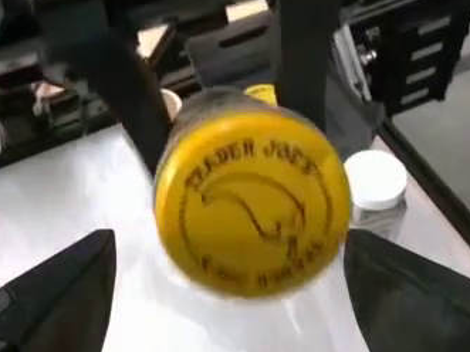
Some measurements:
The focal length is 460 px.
Assuming they are the same real size, which would fill more of this camera's frame, the white-lidded jar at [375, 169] or the lid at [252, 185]? Format: JSON
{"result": "the lid"}
Suppose the robot is aiming for the lid but is positioned above the white-lidded jar by mistake. To fix this, should it move right or left? Format: JSON
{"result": "left"}
Facing the camera, which way do I nudge the white-lidded jar so it gets nearer the lid, my right or left? Format: JSON
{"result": "right"}
If the white-lidded jar and the lid swapped places, would the white-lidded jar end up closer to the camera than it is now? Format: JSON
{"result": "yes"}
